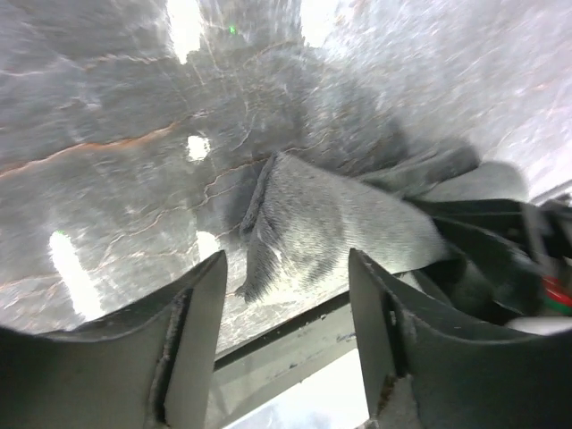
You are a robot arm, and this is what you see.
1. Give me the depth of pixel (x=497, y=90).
9.6 inches
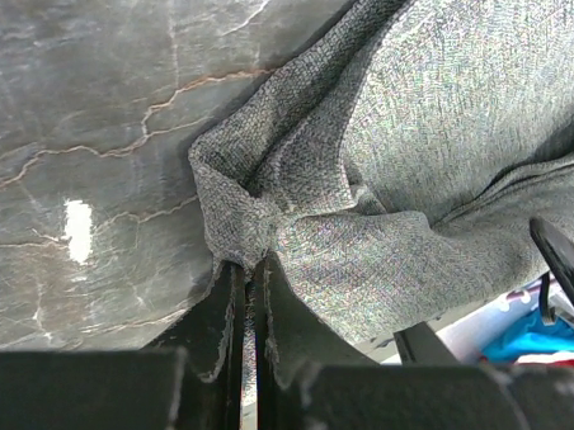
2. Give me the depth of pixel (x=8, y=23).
2.7 inches
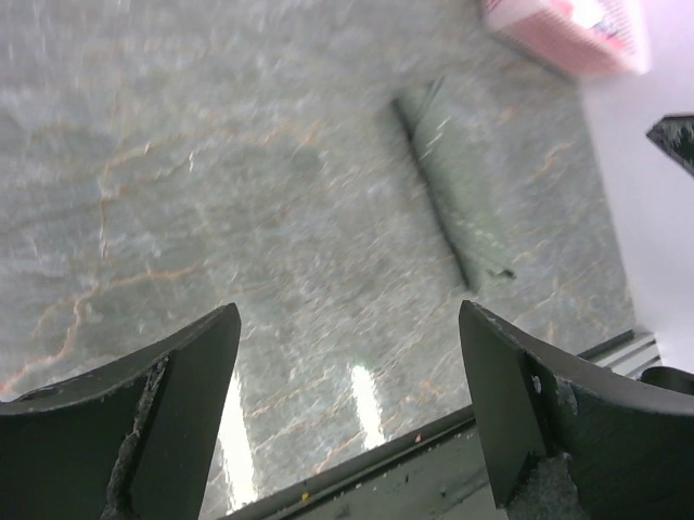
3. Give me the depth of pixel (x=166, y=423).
3.6 inches
